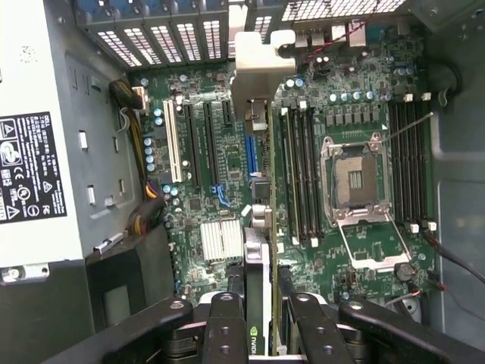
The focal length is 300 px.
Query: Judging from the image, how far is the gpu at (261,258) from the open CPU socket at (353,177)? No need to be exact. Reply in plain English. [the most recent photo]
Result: Best guess: 23cm.
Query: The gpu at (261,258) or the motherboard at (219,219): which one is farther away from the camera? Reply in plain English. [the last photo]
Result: the motherboard
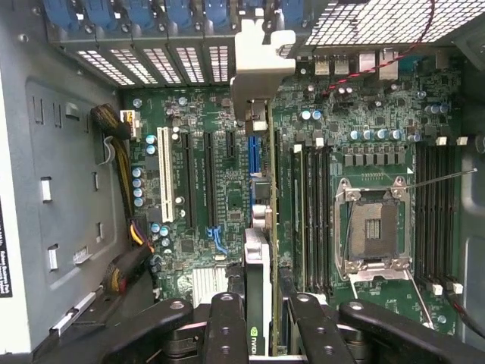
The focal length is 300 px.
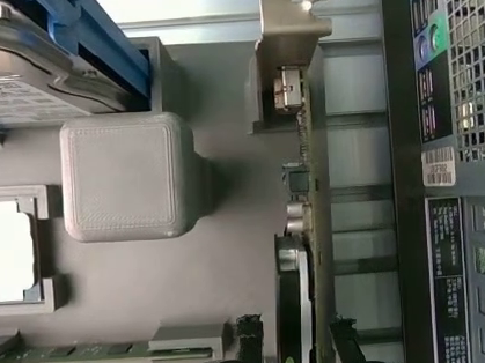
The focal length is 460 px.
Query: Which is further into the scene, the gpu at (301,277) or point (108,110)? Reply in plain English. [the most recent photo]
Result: The more distant is point (108,110).
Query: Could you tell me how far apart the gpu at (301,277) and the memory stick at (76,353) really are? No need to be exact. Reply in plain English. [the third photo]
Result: Approximately 13cm.
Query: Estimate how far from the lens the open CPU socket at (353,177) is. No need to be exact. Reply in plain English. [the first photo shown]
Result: Maybe 34cm.
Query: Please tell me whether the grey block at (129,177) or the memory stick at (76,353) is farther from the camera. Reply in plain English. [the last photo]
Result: The memory stick is more distant.
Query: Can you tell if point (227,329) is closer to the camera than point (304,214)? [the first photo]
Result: Yes.
